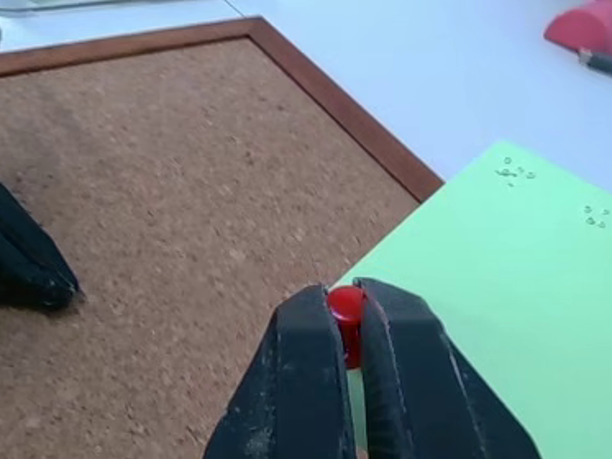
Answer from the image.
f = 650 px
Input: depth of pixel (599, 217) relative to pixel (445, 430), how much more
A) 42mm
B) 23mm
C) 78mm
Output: C
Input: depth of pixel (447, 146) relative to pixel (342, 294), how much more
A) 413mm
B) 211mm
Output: B
